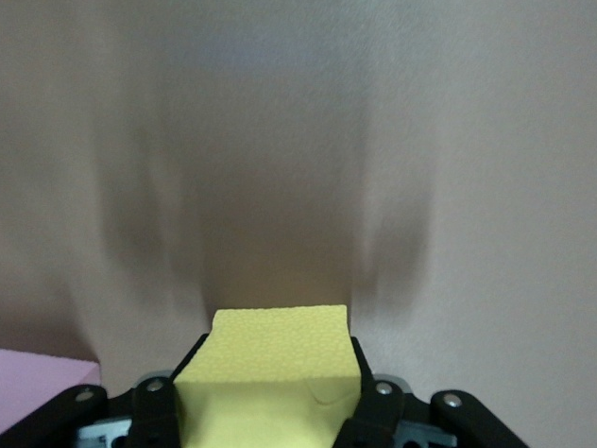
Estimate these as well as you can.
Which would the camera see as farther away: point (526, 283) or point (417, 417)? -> point (526, 283)
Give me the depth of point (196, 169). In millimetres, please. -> 160mm
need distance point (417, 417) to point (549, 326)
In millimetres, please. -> 94mm
